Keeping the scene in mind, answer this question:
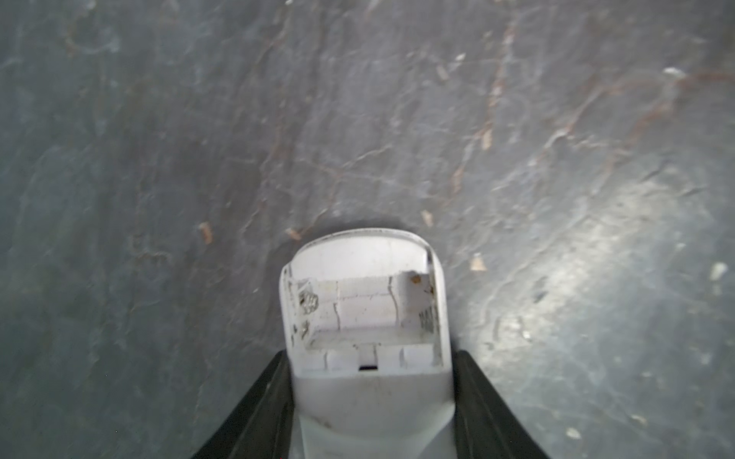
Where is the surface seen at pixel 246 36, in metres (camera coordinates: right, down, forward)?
(-0.050, -0.069, 0.102)

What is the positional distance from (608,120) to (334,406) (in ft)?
0.411

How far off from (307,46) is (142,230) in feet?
0.338

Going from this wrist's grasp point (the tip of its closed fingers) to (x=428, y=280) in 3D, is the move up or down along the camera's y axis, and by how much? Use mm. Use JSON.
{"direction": "up", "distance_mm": 32}

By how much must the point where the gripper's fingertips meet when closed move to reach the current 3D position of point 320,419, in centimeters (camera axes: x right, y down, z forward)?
(-1.5, 0.7, -1.4)

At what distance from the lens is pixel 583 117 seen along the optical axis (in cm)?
8.7

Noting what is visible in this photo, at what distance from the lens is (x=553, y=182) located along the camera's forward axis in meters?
0.090

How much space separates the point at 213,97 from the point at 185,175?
0.033 meters

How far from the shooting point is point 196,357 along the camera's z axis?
0.114m

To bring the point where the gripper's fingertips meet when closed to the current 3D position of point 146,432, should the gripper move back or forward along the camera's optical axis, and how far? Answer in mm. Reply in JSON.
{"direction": "forward", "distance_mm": 27}

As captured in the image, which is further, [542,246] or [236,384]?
[236,384]

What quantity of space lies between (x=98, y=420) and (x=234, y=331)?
8.7cm

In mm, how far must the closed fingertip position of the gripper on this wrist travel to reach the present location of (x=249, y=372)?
57

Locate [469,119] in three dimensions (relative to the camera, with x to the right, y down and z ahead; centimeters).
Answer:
(3.5, -3.4, 9.2)

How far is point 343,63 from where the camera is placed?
0.318ft

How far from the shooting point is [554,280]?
92mm

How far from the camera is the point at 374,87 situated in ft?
0.315

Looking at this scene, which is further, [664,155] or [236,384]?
[236,384]

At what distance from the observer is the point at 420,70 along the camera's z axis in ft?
0.306

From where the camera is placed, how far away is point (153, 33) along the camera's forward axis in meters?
0.107

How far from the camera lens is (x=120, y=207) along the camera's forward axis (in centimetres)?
11.5

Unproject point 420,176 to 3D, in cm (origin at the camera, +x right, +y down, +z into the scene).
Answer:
(1.8, -1.6, 9.6)

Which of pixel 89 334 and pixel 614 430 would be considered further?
pixel 89 334

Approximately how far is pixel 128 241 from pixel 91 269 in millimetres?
24

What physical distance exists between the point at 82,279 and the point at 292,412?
0.411 ft
